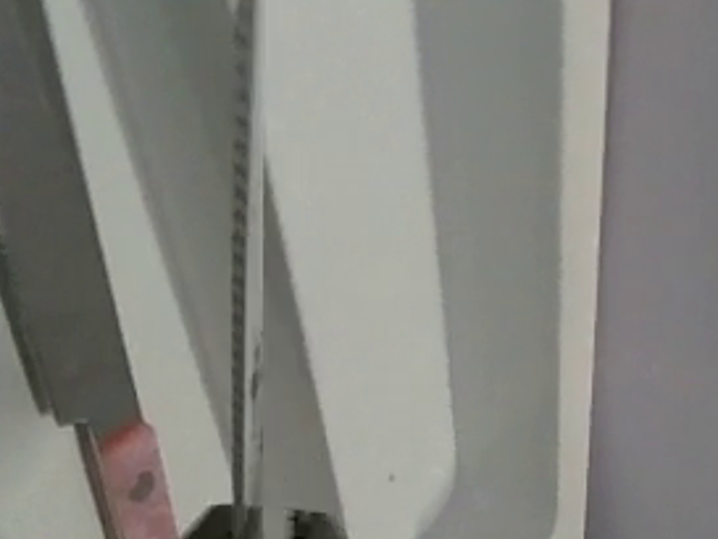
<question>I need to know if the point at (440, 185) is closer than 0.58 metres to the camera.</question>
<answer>yep</answer>
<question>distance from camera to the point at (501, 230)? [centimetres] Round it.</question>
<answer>26 centimetres or so.</answer>
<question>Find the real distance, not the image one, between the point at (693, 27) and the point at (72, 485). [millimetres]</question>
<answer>About 217 millimetres apart.</answer>
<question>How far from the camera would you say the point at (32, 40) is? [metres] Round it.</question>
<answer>Roughly 0.15 metres.</answer>
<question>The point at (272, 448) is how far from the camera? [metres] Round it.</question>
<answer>About 0.22 metres from the camera.</answer>
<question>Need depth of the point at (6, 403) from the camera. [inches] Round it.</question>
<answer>About 7 inches from the camera.</answer>
